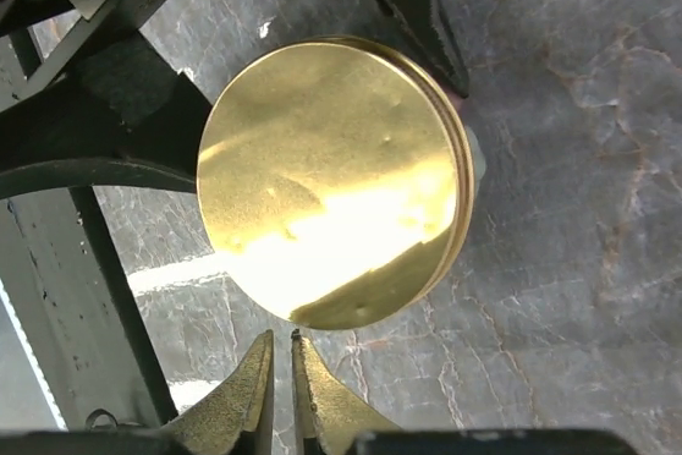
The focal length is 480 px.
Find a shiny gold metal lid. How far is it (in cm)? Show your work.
Location: (335, 165)
Endpoints: (271, 52), (399, 308)
Size in pixels = sqrt((399 - 271)^2 + (308 - 52)^2) = 286 px
Real size: about 7.7 cm
Depth = focal length * real size / size in pixels = 480 * 7.7 / 286 = 12.9 cm
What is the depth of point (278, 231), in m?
0.142
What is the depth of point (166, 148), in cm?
15.3
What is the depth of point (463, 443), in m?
0.035
